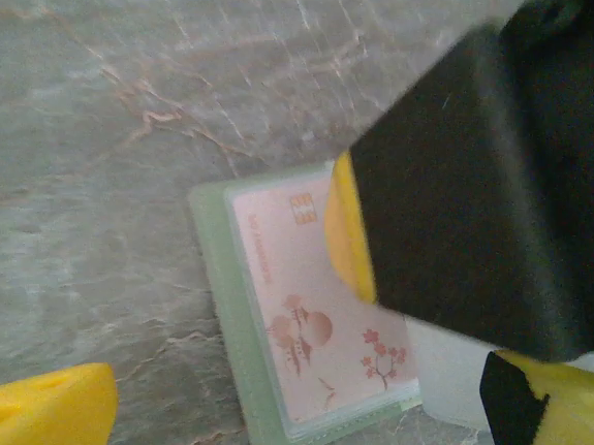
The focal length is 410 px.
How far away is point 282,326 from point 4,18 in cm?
17.0

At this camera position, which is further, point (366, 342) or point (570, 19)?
point (366, 342)

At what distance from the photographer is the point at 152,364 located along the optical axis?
0.15 meters

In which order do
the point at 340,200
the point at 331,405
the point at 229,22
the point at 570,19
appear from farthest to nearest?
1. the point at 229,22
2. the point at 331,405
3. the point at 340,200
4. the point at 570,19

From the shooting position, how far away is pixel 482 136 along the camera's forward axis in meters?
0.07

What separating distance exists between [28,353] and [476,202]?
0.15 m

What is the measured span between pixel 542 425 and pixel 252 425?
9.9cm

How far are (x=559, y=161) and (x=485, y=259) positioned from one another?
0.02 metres

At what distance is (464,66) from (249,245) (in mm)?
102

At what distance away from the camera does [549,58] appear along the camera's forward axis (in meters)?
0.07

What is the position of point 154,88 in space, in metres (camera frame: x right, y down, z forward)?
(-0.060, -0.057, 0.171)

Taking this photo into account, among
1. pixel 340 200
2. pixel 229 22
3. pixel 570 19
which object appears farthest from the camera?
pixel 229 22

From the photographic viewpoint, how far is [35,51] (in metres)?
0.17

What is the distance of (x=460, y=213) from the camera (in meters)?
0.07

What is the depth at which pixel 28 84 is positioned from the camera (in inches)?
6.36

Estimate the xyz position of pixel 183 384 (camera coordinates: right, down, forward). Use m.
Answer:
(-0.041, 0.059, 0.147)

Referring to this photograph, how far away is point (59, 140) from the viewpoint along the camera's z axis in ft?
0.52

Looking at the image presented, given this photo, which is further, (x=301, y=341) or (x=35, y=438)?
(x=301, y=341)

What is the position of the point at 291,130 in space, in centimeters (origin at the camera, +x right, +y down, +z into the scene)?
(-0.2, -4.0, 17.8)

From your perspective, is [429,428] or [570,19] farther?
[429,428]

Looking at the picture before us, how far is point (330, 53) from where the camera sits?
19.1cm

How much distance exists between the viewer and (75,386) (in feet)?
0.26

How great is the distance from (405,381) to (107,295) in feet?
0.39
